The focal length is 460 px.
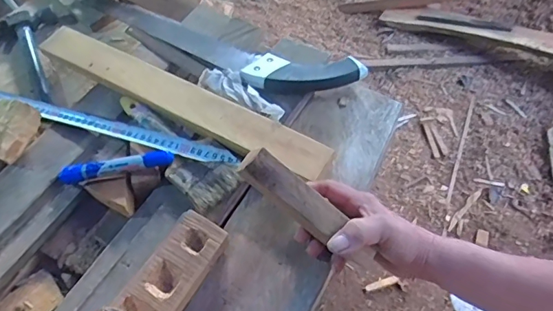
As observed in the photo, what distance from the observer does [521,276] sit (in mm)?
400

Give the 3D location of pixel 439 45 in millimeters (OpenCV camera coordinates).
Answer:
(589, -397, 1643)

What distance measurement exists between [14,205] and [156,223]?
166mm

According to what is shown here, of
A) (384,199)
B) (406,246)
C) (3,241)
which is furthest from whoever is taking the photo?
(384,199)

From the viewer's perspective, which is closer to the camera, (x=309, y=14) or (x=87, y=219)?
(x=87, y=219)

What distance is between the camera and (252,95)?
22.99 inches

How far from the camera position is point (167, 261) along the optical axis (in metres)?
0.463

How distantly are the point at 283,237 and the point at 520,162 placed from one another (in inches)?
45.12

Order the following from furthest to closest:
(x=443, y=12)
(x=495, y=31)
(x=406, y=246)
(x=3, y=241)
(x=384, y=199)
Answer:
1. (x=443, y=12)
2. (x=495, y=31)
3. (x=384, y=199)
4. (x=3, y=241)
5. (x=406, y=246)

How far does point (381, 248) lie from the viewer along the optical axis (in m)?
0.427

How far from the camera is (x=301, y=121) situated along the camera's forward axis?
612mm

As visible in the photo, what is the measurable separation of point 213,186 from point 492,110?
1290 mm

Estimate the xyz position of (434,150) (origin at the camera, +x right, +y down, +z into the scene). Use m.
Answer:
(0.487, -0.017, 1.418)

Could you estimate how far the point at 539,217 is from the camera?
4.210 feet

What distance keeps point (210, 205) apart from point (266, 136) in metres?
0.101

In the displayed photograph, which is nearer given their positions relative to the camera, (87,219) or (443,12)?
(87,219)

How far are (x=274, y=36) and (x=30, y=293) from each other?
138.8cm

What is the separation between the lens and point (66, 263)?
0.538 meters

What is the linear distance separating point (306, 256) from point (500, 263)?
0.611 ft

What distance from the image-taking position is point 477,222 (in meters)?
1.280

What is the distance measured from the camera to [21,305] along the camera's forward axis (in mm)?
507

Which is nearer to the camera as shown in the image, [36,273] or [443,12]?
[36,273]

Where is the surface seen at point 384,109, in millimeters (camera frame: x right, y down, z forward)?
(145, -62, 614)
